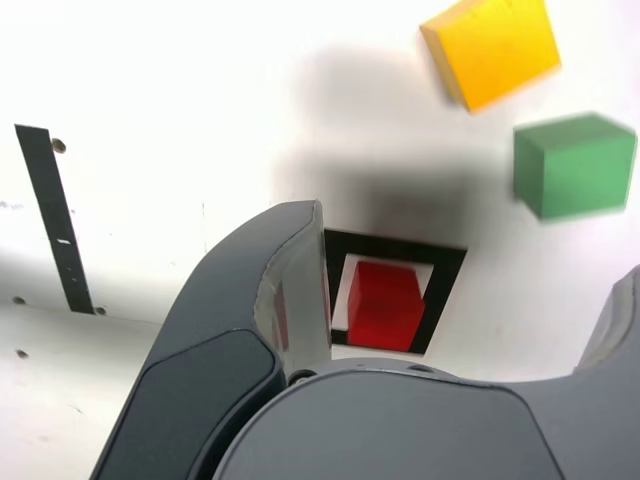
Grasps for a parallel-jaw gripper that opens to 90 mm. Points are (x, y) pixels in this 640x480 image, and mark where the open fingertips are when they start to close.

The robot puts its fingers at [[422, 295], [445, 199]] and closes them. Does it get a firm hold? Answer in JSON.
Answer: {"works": false, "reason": "finger_hits_object"}

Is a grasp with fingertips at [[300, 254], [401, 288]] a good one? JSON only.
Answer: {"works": false, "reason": "finger_hits_object"}

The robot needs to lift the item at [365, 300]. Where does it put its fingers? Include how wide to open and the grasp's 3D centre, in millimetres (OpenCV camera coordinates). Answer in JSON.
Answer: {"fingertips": [[326, 282], [429, 311]], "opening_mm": 77, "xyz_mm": [43, 40, 272]}

